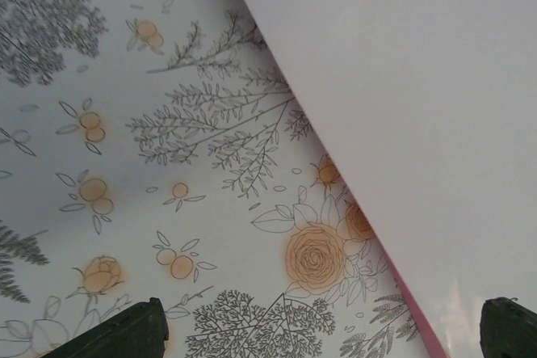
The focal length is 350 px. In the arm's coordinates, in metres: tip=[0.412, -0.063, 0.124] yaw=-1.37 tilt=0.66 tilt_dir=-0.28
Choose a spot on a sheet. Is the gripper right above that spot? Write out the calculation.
Sheet: at (160, 190)
Going straight down, the gripper lands at: (255, 278)
Error right in the picture ≈ -0.053 m
Error up in the picture ≈ 0.050 m
Picture right, in the arm's axes = (cos(yaw), sin(yaw)) = (cos(-1.37), sin(-1.37)) = (0.199, -0.980)
Picture up, in the arm's axes = (-sin(yaw), cos(yaw)) = (0.980, 0.199)
Move = error right * picture right + error up * picture up = -0.053 * (0.199, -0.980) + 0.050 * (0.980, 0.199) = (0.038, 0.062) m
Goal = tip + move = (0.412, -0.063) + (0.038, 0.062) = (0.450, -0.001) m
Length of the move = sqrt(0.038^2 + 0.062^2) = 0.073 m
Lined up (within 0.02 m)? 0.073 >= 0.02, so no
